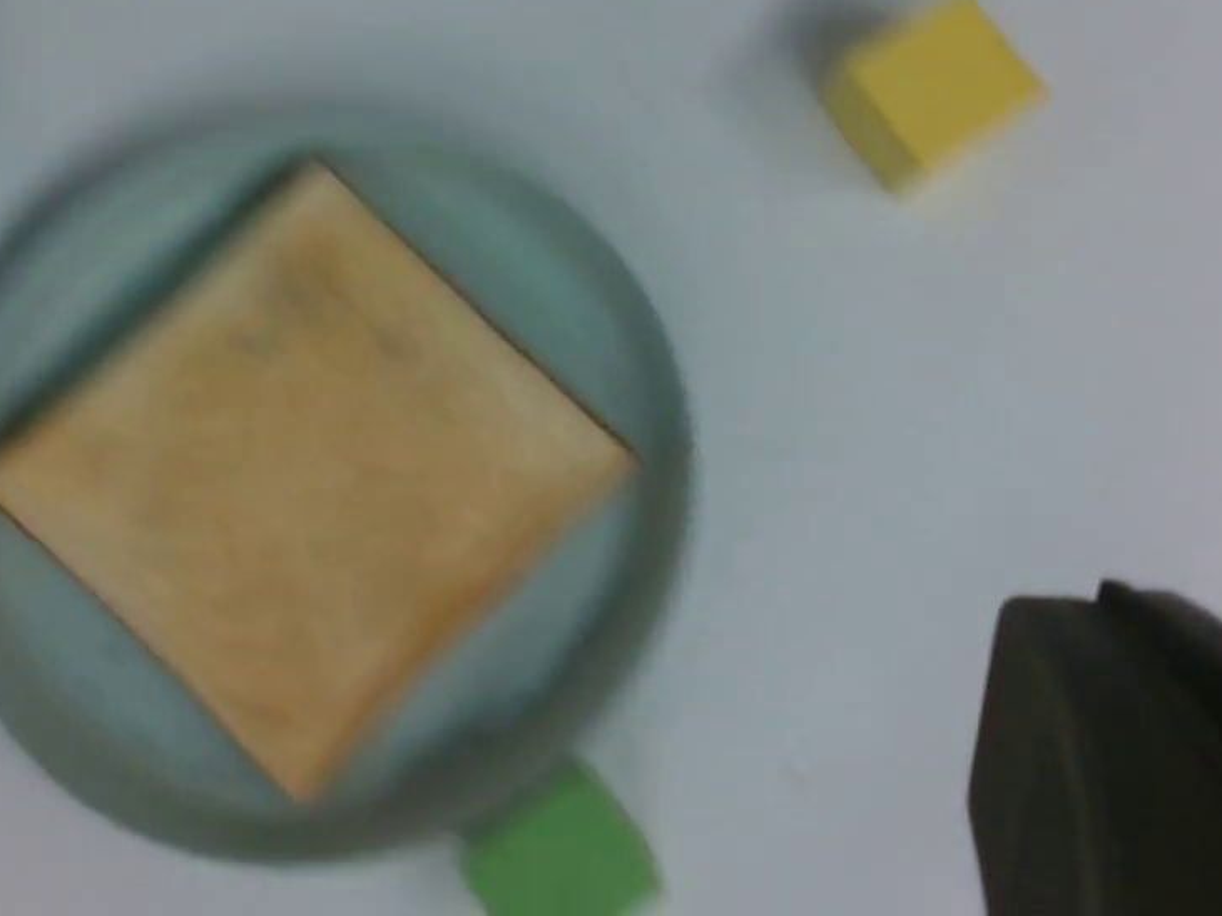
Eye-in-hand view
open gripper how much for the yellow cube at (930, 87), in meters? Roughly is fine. ~0.04 meters
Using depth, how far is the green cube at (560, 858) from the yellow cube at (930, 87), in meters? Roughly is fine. ~0.20 meters
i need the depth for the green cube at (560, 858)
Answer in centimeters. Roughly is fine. ~34 centimeters
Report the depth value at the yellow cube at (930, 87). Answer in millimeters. ~356 millimeters
